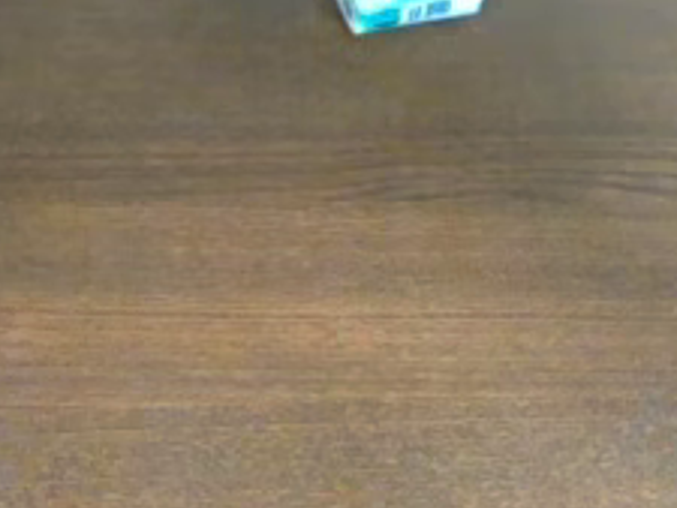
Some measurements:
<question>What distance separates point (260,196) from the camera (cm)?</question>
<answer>Roughly 45.1 centimeters from the viewpoint.</answer>
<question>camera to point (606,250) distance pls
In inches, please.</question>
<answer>Around 18.2 inches.</answer>
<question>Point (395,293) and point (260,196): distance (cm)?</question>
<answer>Roughly 7.7 centimeters in a straight line.</answer>
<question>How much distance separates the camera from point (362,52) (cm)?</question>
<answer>Close to 51.0 centimeters.</answer>
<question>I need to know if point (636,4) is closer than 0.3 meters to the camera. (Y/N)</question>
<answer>N</answer>
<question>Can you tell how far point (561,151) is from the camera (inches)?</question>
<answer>The depth is 19.4 inches.</answer>
